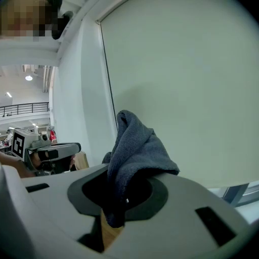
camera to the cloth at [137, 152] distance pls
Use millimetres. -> The depth is 93 millimetres.
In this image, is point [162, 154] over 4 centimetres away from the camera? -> yes
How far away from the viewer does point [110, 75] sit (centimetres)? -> The camera is 51.1 centimetres from point [110, 75].
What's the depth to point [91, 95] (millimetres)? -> About 437 millimetres.
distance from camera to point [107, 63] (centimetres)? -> Close to 50.8 centimetres.
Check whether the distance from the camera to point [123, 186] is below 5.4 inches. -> yes
